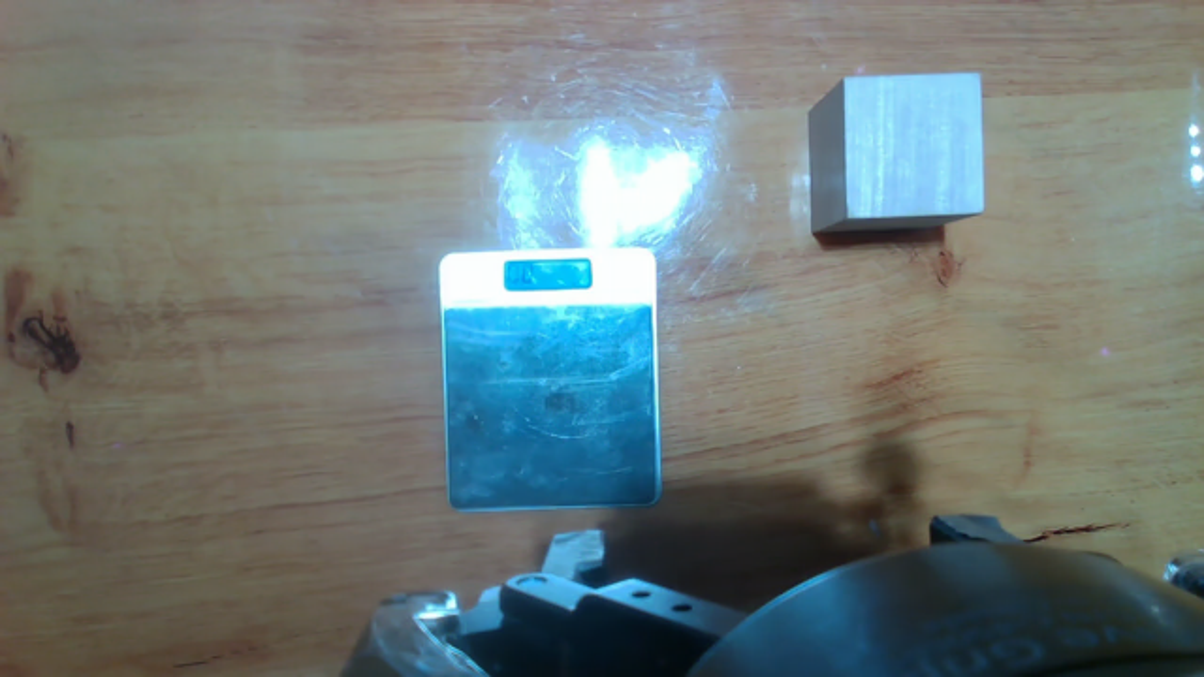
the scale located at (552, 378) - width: 104 mm.
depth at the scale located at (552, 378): 413 mm.
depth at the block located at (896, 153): 365 mm.
